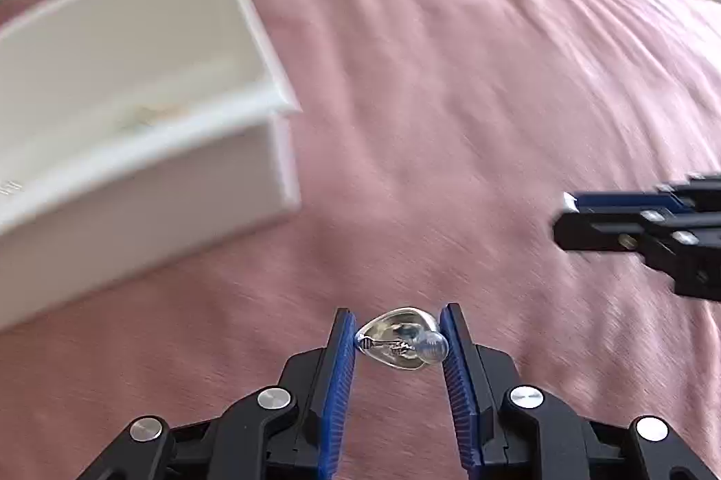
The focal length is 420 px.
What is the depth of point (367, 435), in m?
0.177
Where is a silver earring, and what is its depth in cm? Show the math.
Pixel: (402, 345)
Opposite edges: (393, 309), (408, 370)
Size in pixels = sqrt((408 - 393)**2 + (370 - 309)**2) = 63 px
Real size ~ 1.8 cm
Distance = focal length * real size / size in pixels = 420 * 1.8 / 63 = 12.0 cm
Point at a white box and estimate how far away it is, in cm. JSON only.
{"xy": [71, 180], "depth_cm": 12.0}
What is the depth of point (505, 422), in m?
0.072
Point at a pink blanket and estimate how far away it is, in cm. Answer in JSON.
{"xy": [456, 70], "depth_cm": 30.1}
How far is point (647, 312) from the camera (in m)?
0.223
